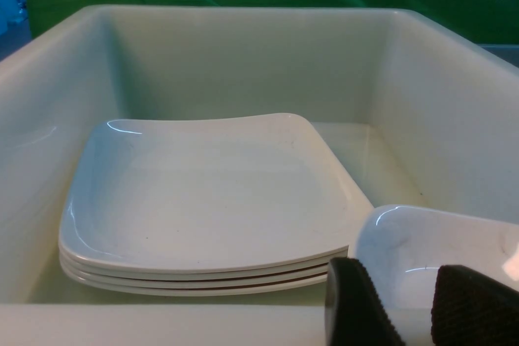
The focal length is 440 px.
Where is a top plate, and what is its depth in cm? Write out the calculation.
Location: (219, 194)
Endpoints: (67, 199), (358, 188)
Size in the image = √((358 − 67)² + (199 − 188)²) = 291 px
True size ≈ 23.3 cm
Depth = focal length × true size ÷ size in the image = 440 × 23.3 ÷ 291 = 35.2 cm
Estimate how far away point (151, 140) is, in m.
0.461
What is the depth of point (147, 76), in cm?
54.9
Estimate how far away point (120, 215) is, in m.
0.351
